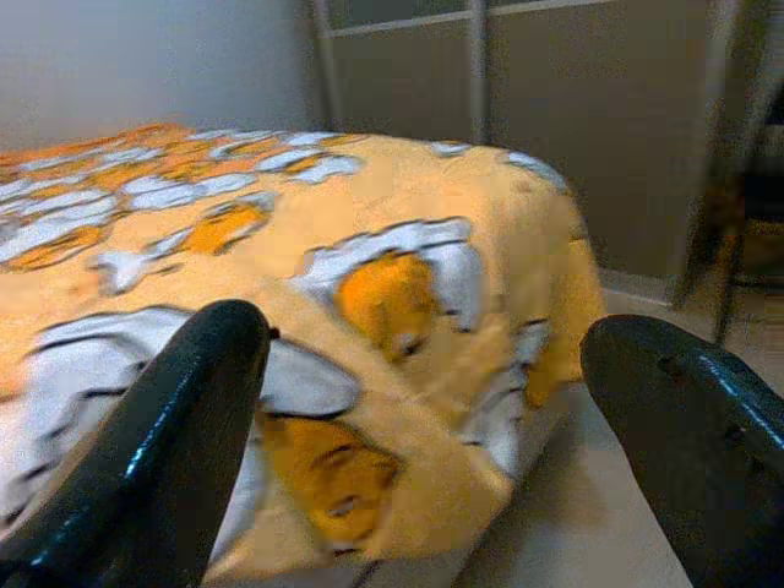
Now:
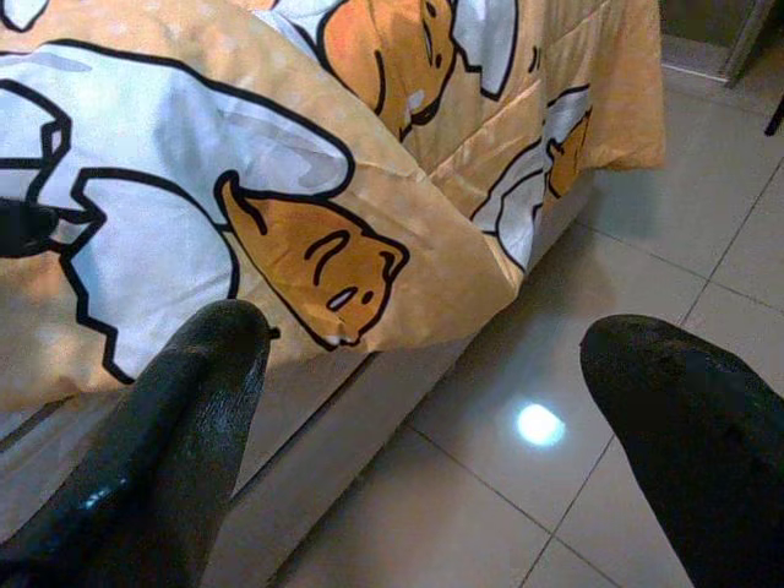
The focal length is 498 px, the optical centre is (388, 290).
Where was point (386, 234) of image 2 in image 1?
[385, 447]
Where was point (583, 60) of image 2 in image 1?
[539, 300]
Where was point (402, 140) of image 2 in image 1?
[399, 369]
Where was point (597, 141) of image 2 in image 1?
[562, 359]
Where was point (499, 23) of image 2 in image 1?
[470, 280]
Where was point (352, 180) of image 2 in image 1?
[357, 402]
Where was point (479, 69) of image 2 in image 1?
[456, 312]
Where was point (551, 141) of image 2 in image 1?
[524, 363]
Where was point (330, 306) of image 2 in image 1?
[336, 513]
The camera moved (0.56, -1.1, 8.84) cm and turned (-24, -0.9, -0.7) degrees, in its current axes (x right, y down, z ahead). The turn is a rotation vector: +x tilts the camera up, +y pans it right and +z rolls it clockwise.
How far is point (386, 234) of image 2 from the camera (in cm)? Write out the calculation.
Same point in image 1: (385, 447)
Lens distortion: small
Without the rotation = (385, 447) rotated by (24, 0.9, 0.7) degrees = (392, 233)
Shift in x = 392 - 386 = 6 px, too small to triangulate
Depth ~ 37.8 cm
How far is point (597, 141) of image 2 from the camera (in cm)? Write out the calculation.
Same point in image 1: (562, 359)
Lens distortion: small
Without the rotation = (562, 359) rotated by (24, 0.9, 0.7) degrees = (577, 148)
Shift in x = 577 - 597 = -20 px
Pixels from centre = 577 - 388 = 189 px
Depth = (focal length * move right - pixels from centre * move ahead) / shift = (498 * 0.56 - 189 * 8.84) / (-20) = (278.88 - 1670.76) / (-20) = -1391.88 / (-20) = 69.6 cm
